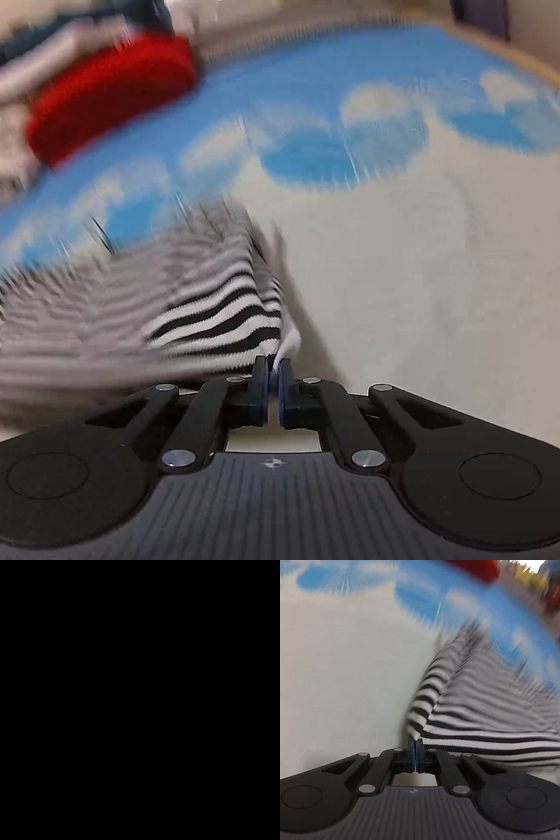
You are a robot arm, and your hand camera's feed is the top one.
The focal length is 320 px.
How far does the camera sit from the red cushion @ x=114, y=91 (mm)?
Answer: 714mm
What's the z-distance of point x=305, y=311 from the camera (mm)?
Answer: 285mm
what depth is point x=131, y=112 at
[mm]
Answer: 798mm
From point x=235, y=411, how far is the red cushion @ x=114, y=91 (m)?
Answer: 0.966m
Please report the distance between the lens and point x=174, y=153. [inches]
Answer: 22.7in
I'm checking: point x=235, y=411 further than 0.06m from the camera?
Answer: yes
